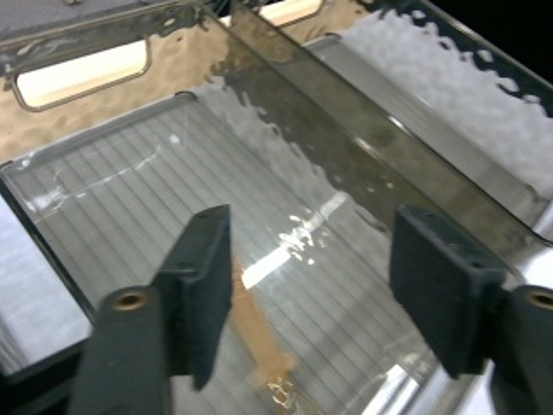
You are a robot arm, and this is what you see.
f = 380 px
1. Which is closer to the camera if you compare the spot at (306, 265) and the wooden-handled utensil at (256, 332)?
the wooden-handled utensil at (256, 332)
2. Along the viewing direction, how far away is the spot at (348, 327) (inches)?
8.8 in
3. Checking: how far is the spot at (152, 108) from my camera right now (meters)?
0.288 m
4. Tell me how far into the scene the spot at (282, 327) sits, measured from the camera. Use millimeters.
215 mm
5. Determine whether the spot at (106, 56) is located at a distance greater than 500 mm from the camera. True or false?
false
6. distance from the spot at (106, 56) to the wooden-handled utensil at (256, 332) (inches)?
7.5 in
